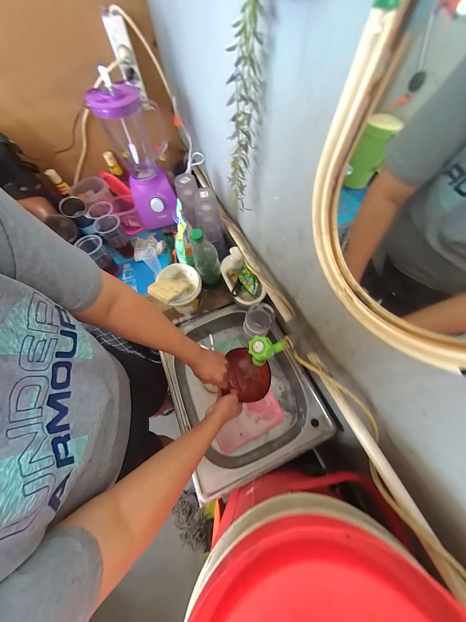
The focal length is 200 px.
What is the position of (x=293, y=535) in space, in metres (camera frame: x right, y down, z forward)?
(0.088, 0.326, 0.288)

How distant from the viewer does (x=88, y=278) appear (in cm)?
30.1

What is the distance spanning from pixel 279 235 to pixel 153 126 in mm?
688

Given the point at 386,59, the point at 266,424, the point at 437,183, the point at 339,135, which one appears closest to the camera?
the point at 386,59

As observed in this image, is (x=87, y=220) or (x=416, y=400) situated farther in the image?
(x=87, y=220)

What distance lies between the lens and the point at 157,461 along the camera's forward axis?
36.5cm

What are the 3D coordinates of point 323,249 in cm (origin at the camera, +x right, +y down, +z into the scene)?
(12.9, -8.6, 28.0)

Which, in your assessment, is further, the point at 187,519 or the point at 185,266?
the point at 187,519

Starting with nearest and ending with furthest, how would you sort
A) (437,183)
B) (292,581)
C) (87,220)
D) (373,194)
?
(292,581), (437,183), (373,194), (87,220)

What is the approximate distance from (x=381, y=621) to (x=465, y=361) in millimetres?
310

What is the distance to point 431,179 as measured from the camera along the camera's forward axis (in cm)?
44.0

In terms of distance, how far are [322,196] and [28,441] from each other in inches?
16.66

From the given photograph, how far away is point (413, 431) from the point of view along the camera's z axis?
315 mm

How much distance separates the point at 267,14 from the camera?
242mm

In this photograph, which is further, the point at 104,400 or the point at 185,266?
the point at 185,266

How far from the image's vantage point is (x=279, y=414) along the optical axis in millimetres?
668

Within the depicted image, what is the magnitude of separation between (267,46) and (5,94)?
854mm

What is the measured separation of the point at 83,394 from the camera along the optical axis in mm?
272

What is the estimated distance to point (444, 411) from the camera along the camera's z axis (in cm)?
25.5

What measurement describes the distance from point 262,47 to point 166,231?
66.9 cm

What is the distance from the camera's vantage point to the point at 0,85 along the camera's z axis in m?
0.588

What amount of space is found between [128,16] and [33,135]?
47.7 centimetres

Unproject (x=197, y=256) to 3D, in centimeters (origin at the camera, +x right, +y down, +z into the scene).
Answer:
(-9.5, -14.6, 53.5)
